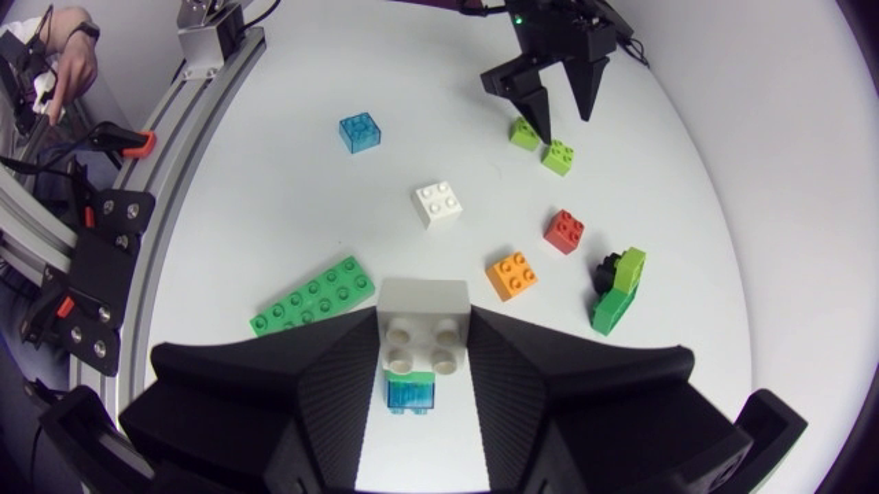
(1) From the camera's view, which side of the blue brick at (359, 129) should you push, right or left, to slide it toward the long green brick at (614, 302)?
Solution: left
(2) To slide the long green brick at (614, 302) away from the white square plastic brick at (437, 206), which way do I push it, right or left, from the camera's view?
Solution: right
